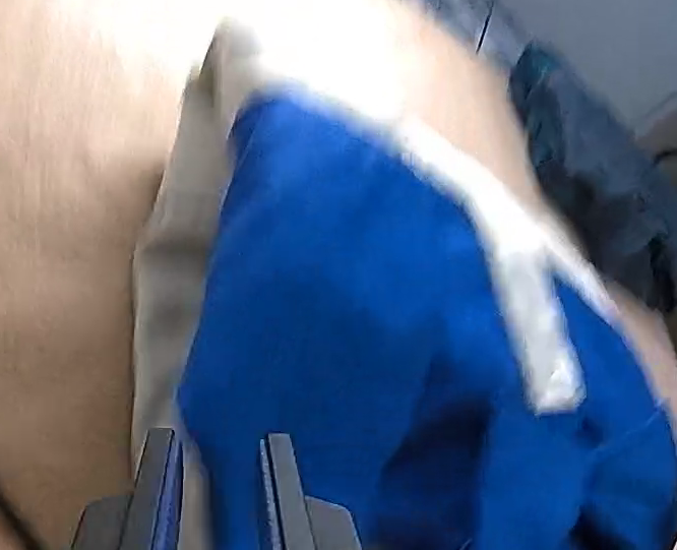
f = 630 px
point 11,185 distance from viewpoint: 7.3 inches
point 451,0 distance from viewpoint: 32.5 inches
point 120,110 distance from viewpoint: 9.5 inches
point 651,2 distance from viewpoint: 67.9 inches
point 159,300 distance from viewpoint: 7.7 inches
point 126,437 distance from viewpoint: 6.8 inches
